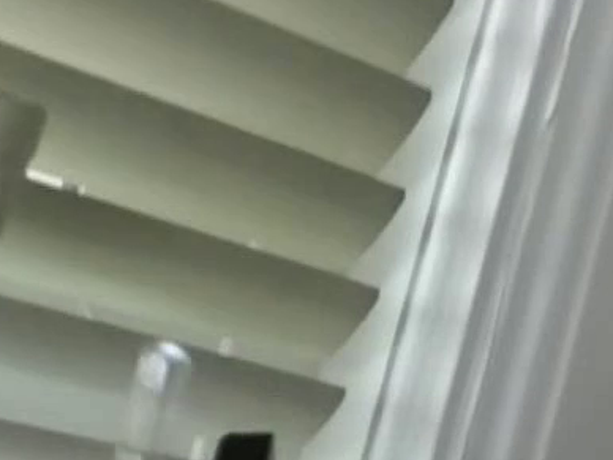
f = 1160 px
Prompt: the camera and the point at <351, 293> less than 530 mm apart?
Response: Yep.

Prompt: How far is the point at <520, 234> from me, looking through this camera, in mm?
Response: About 222 mm from the camera.

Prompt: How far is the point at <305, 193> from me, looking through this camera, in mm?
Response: Around 218 mm.

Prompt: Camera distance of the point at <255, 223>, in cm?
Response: 21.4 cm, roughly.

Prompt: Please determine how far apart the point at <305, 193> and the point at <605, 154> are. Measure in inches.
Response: ~2.3 in

